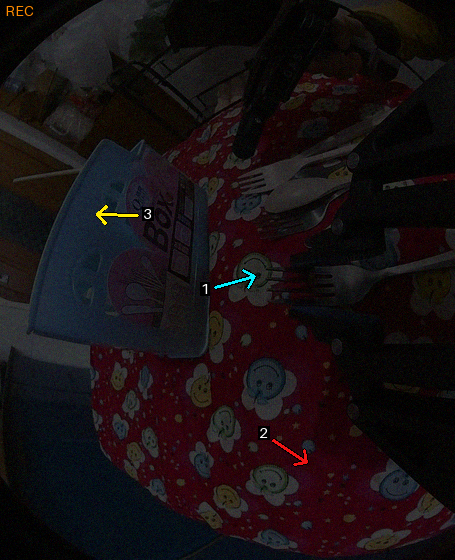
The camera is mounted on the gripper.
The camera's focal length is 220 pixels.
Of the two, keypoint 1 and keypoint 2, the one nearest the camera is keypoint 2.
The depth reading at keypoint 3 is 110 millimeters.
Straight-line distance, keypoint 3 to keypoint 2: 203 millimeters.
